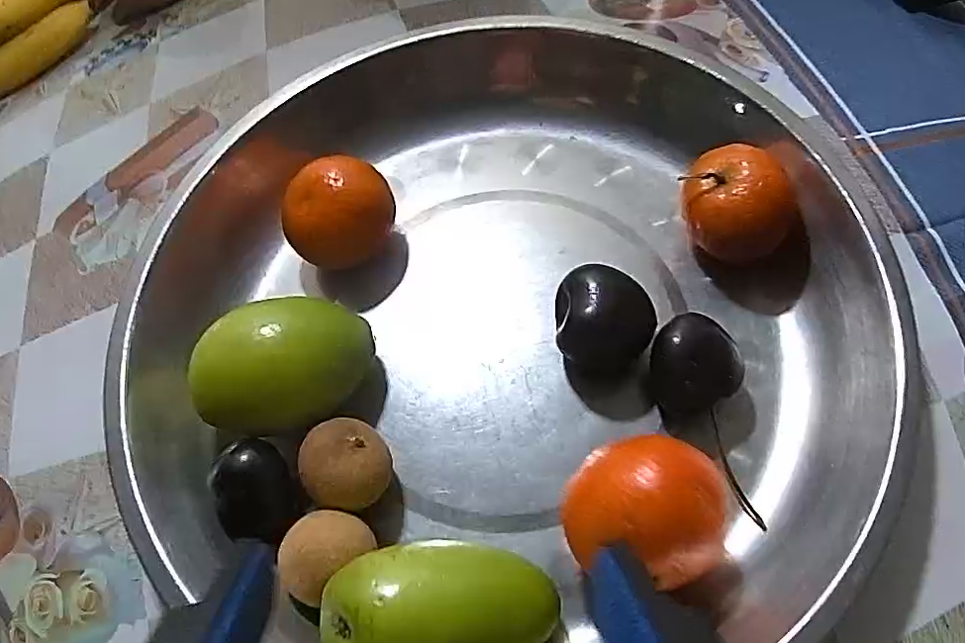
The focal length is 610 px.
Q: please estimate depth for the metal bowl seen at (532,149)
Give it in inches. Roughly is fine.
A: That's 8 inches.
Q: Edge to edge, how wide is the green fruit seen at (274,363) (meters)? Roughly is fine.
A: Roughly 0.04 meters.
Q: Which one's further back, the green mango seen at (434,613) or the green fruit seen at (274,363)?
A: The green fruit is further.
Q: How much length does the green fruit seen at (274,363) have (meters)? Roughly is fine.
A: Maybe 0.05 meters.
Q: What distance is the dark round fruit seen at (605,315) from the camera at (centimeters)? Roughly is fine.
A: I'd say 16 centimeters.
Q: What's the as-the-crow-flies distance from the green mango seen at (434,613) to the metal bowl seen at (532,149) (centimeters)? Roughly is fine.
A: Straight line: 16 centimeters.
